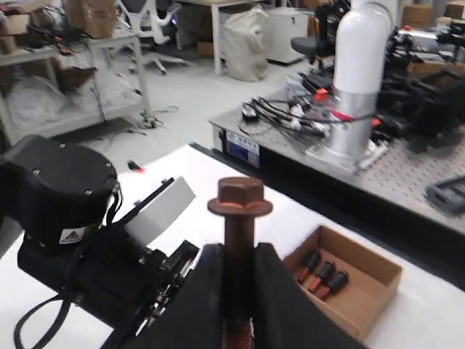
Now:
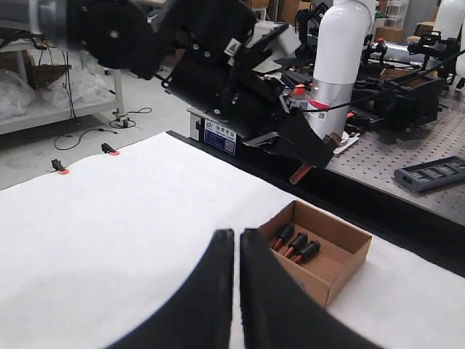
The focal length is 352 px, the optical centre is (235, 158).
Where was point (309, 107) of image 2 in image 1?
[332, 117]
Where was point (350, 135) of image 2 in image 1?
[377, 144]
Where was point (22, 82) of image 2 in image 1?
[53, 88]
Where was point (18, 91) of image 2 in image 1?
[50, 97]
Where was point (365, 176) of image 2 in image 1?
[393, 193]
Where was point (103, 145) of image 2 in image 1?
[129, 162]
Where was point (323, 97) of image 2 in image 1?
[346, 107]
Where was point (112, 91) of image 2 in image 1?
[138, 91]
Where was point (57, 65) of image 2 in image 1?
[83, 67]
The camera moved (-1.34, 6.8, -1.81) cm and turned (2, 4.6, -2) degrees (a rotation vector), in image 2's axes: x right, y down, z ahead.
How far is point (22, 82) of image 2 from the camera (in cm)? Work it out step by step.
Same point in image 1: (53, 88)
Lens distortion: small
Without the rotation = (53, 88) rotated by (-2, -4.6, 2) degrees = (19, 91)
Parallax in y = 91 - 82 = 9 px, too small to triangulate
Estimated depth ≈ 251.4 cm
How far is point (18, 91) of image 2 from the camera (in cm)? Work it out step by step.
Same point in image 1: (50, 97)
Lens distortion: small
Without the rotation = (50, 97) rotated by (-2, -4.6, 2) degrees = (16, 100)
Parallax in y = 100 - 91 = 9 px, too small to triangulate
Estimated depth ≈ 243.0 cm
